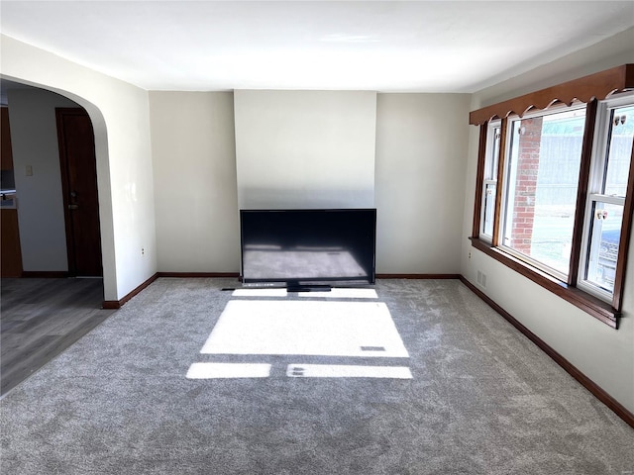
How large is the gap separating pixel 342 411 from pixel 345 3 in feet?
7.39

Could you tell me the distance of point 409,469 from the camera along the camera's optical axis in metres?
2.19

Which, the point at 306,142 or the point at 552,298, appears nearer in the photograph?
the point at 552,298

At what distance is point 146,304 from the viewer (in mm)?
4570

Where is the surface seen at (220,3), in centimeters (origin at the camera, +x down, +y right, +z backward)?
(-112, -46, -212)

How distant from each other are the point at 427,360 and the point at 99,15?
307cm

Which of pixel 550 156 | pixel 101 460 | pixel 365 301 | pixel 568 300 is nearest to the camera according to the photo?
pixel 101 460

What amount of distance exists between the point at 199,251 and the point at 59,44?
294 centimetres

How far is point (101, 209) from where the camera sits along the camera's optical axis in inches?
169

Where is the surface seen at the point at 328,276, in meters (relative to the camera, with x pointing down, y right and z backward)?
(0.44, 0.13, -5.02)

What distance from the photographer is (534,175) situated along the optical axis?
3.98 m

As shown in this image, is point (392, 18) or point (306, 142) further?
point (306, 142)

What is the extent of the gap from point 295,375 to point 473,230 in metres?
2.92

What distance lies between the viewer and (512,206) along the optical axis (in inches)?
171

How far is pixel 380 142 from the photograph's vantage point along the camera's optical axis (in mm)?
5270

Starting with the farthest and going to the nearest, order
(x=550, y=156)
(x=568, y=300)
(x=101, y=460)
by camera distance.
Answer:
(x=550, y=156) > (x=568, y=300) > (x=101, y=460)

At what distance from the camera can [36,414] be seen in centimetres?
263

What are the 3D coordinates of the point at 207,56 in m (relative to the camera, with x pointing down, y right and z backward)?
(-1.35, -0.82, -3.30)

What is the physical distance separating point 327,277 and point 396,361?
1.82m

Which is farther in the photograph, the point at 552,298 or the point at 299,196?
the point at 299,196

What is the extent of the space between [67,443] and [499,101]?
4487mm

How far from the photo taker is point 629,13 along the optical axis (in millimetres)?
2293

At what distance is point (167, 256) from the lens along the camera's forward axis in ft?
18.1
